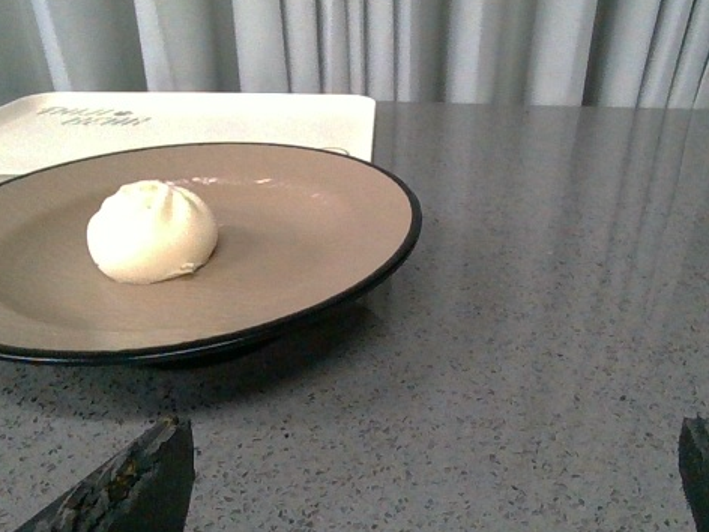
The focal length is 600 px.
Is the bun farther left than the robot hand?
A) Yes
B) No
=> A
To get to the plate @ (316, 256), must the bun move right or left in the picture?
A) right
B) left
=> A
